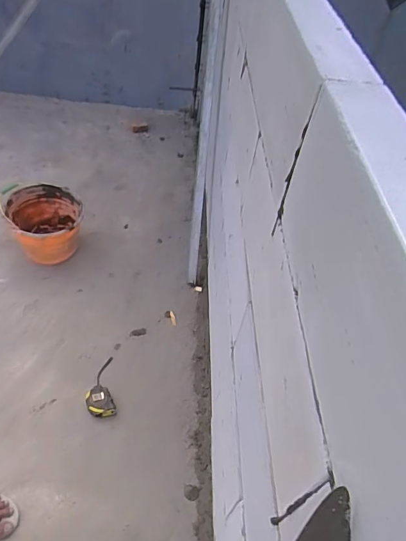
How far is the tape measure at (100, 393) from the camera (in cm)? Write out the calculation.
Edge pixels: (110, 357), (114, 416)
Physical size ≈ 18.3 cm
Size in the image = √((114 − 110)² + (416 − 357)²) = 59 px
Focal length ≈ 410 px
Distance = focal length × physical size ÷ size in the image = 410 × 18.3 ÷ 59 = 127.2 cm
